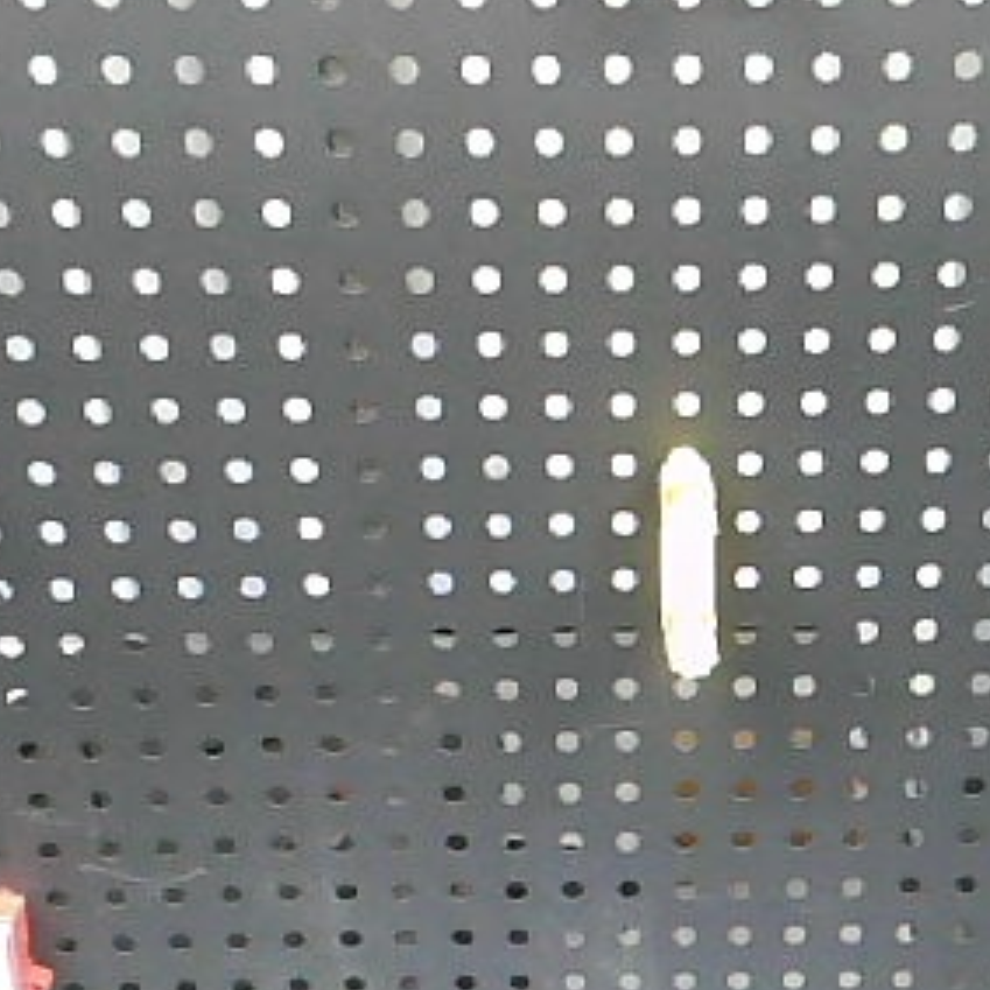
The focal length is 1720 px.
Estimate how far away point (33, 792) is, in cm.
46.7
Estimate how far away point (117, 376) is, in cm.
41.2
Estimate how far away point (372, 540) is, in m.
0.43
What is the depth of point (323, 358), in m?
0.41
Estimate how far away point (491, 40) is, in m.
0.38
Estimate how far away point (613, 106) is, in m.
0.39
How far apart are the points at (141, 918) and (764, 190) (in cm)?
26.3
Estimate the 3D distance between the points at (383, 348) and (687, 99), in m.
0.09
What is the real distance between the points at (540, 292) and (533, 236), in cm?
1.3
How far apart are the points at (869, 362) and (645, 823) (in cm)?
14.1
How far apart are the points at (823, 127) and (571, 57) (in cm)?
5.9
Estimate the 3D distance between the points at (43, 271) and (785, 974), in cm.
27.1
